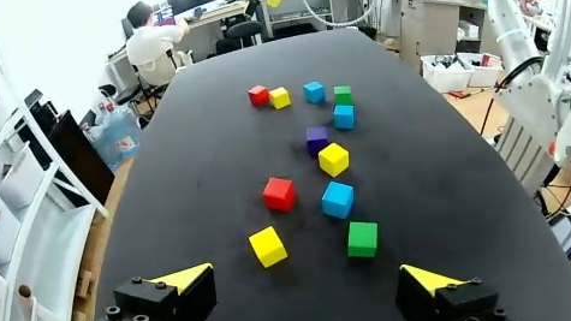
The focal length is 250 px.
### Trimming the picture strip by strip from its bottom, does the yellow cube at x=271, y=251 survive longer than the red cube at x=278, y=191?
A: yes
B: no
B

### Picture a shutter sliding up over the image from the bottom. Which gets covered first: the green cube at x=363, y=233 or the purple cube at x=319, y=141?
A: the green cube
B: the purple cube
A

